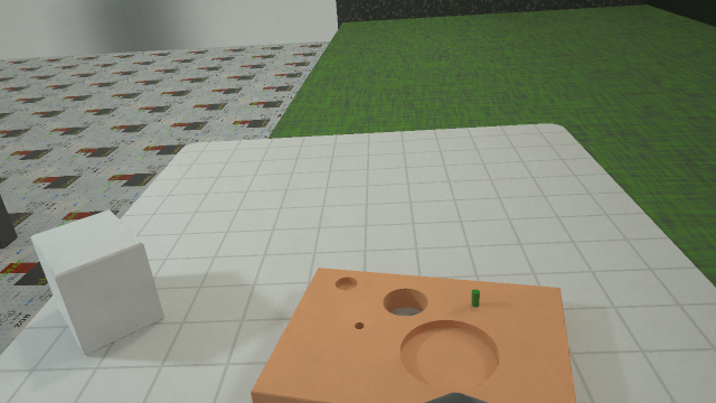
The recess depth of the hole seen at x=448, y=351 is 5 mm.
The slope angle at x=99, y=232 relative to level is 0°.
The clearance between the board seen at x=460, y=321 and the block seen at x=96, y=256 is 78 mm.
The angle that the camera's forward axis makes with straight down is 63°.
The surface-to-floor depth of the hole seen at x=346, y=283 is 4 mm.
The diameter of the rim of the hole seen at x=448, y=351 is 45 mm.
